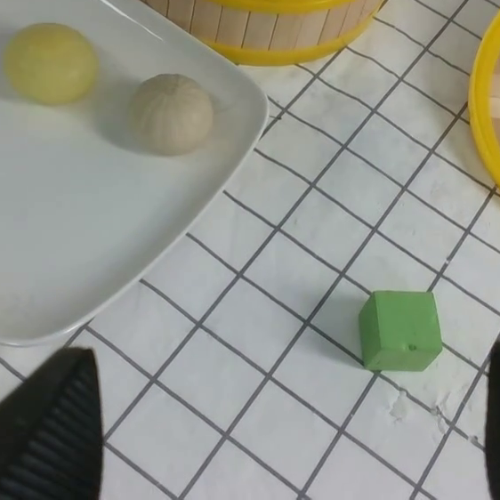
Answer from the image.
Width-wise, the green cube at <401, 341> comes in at 4.3 cm.
